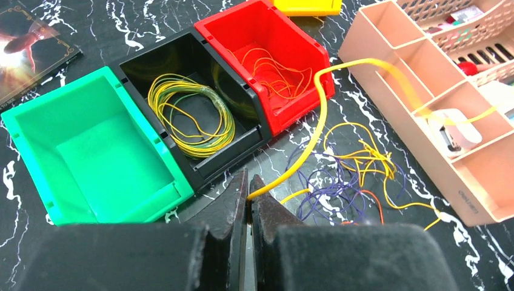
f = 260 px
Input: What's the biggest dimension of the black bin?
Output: Maybe 18.4 cm.
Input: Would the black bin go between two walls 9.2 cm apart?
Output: No.
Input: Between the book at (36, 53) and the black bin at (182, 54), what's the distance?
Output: Roughly 24.1 cm.
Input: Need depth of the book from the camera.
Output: Looks like 40.4 cm.
